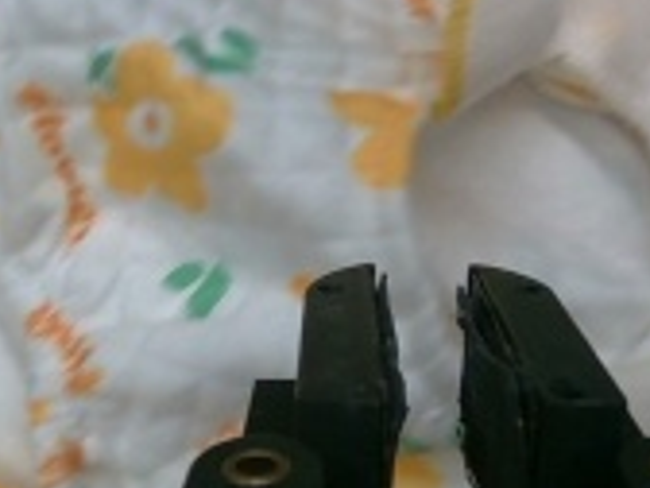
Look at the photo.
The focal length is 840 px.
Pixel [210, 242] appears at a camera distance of 13.3 cm.
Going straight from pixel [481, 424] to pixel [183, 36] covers 9.8 cm.
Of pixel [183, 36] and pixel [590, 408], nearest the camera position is pixel [590, 408].
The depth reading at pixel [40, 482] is 13.7 cm.
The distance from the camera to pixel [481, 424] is 8.6 cm.
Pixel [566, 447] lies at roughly 7.3 cm from the camera.
